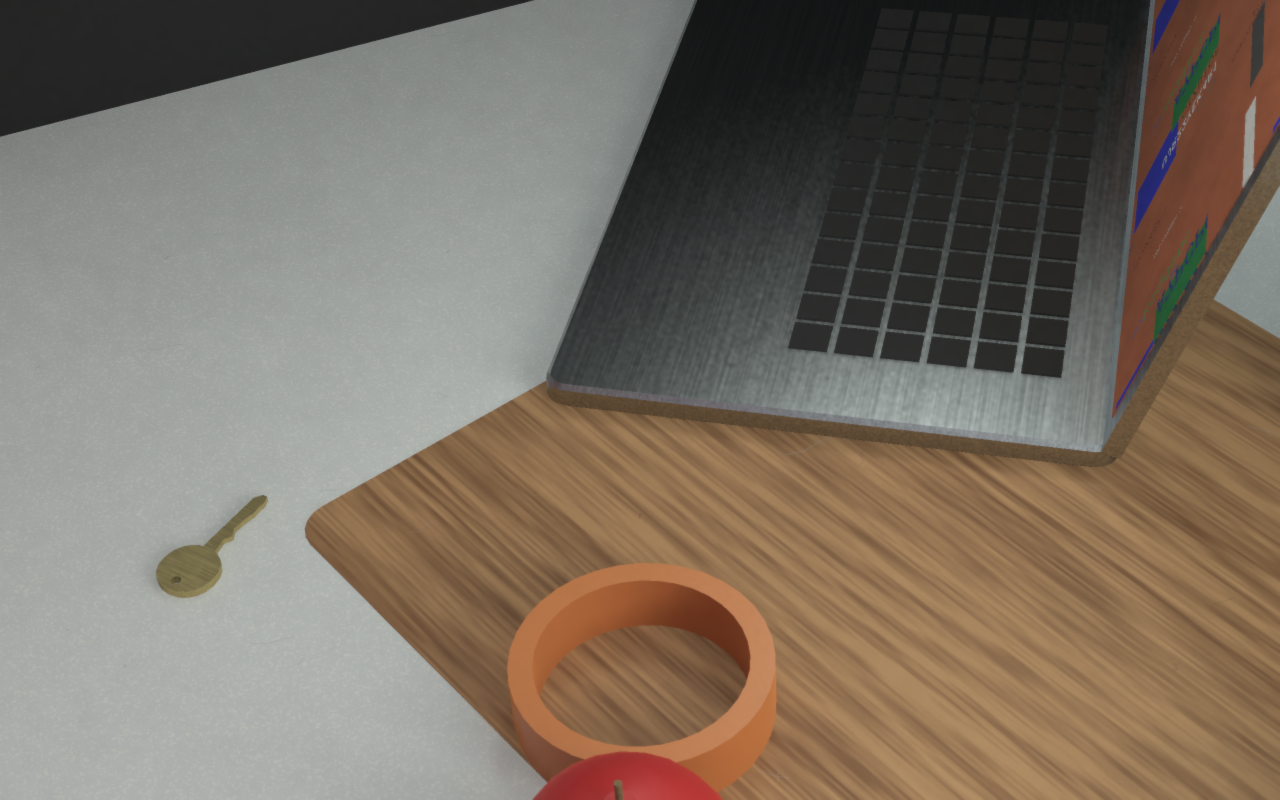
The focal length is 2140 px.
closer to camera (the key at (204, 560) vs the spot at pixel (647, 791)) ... The spot at pixel (647, 791).
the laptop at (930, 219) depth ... 94.0 centimeters.
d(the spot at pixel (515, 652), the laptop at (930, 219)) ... 30.6 centimeters.
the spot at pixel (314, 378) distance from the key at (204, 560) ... 11.2 centimeters.
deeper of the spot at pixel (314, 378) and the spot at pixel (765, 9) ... The spot at pixel (765, 9).
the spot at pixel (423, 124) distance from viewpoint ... 103.8 centimeters.
